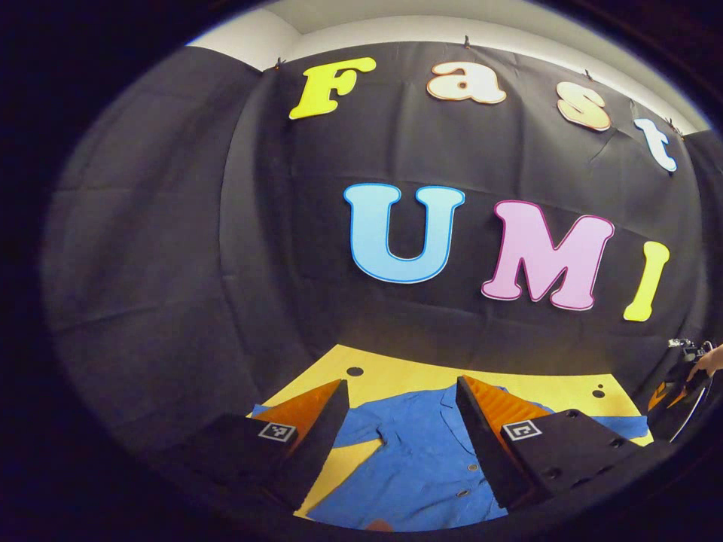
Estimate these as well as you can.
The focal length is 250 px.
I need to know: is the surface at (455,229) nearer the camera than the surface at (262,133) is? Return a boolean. true
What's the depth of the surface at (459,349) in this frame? About 65.1 cm.
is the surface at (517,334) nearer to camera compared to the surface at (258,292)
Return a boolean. true
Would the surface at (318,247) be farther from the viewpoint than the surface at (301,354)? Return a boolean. false
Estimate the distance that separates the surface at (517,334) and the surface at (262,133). 113.0 cm or so.
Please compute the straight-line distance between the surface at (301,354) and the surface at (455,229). About 77.7 cm.
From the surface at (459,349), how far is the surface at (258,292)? Looks like 70.6 cm.
